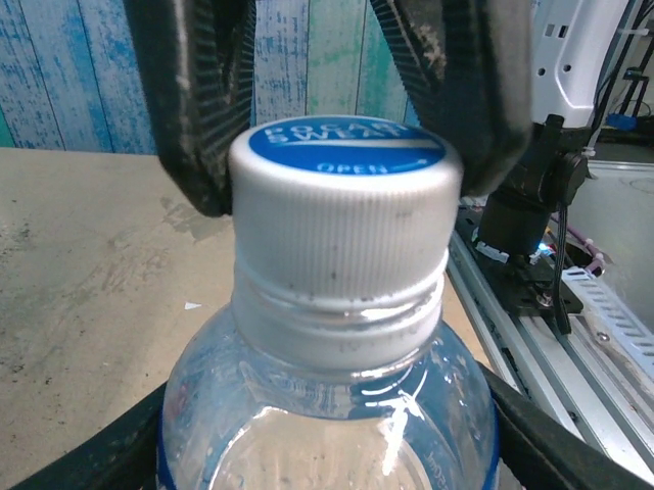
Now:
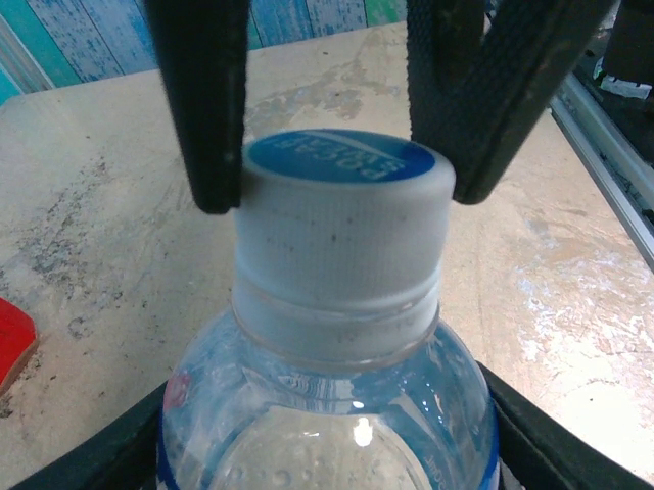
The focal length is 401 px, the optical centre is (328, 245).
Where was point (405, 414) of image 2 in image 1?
moved
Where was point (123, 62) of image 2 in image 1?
[67, 139]
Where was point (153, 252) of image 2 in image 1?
[69, 328]
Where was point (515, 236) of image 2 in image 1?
hidden
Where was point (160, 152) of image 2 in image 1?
[93, 231]
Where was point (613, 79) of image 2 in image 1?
[484, 244]
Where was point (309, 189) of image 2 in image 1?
moved
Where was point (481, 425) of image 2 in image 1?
on the gripper
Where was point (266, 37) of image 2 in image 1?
hidden
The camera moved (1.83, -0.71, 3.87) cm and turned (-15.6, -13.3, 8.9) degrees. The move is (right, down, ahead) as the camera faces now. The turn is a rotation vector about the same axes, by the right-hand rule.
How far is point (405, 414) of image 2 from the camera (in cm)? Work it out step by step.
Match in image 1: it moved, so can't triangulate
Depth by eye ≈ 6.7 cm
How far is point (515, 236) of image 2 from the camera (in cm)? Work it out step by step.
Match in image 1: hidden, so can't triangulate
Depth by eye ≈ 24.7 cm
